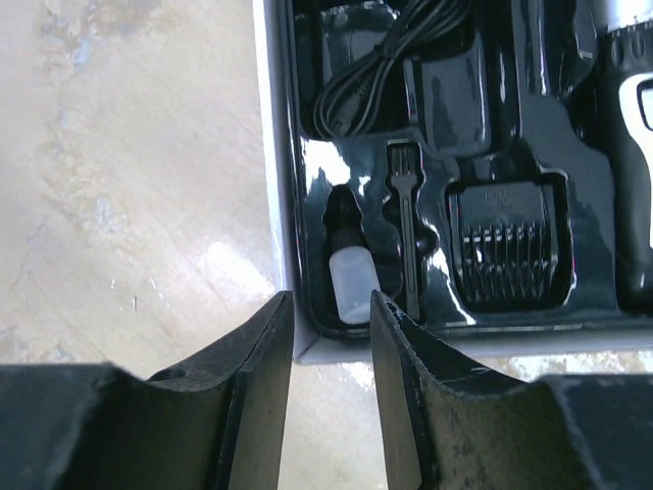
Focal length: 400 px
Question: Does the small translucent bottle appear on the left or right relative to the tool tip?
Answer: right

Question: At what distance from the camera does the small translucent bottle appear, in cm?
Answer: about 19 cm

